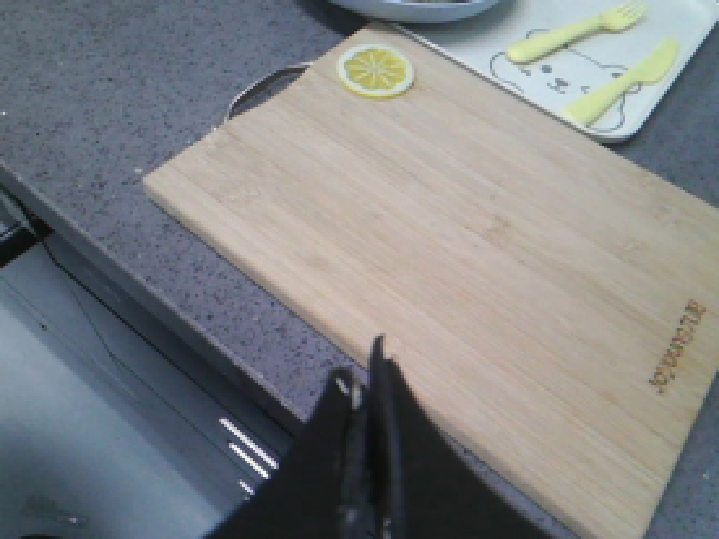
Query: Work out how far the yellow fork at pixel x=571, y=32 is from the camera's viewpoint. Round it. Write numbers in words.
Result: Nineteen inches
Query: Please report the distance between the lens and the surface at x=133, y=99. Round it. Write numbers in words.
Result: Sixteen inches
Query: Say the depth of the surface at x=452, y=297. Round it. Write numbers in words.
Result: Thirteen inches
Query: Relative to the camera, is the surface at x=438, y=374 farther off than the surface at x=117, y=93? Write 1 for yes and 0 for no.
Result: 0
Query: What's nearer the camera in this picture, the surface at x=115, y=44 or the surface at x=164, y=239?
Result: The surface at x=164, y=239
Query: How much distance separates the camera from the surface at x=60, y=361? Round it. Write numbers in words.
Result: Forty-seven inches
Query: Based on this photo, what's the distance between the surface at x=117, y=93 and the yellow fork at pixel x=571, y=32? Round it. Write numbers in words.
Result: Fifteen inches
